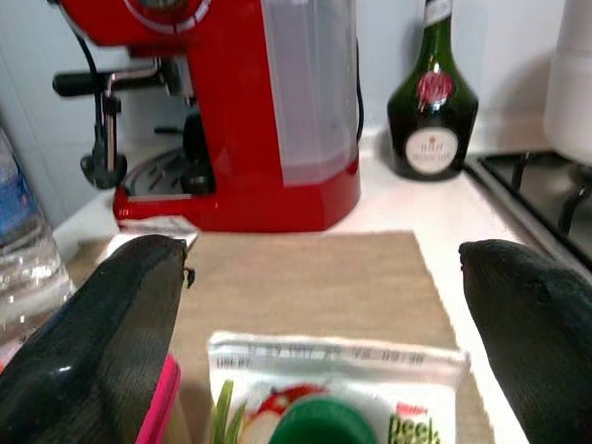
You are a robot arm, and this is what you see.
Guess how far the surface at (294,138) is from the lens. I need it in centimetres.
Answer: 35.4
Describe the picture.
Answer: Between two dark gripper fingers, a printed package and a round green object sit in front of a brown board on a white kitchen counter, with a red coffee machine, a dark green bottle and part of a stove behind.
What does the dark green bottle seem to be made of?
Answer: It seems to be made of glass.
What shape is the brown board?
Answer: The brown board is rectangular.
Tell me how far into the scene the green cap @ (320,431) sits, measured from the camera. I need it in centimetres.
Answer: 10.4
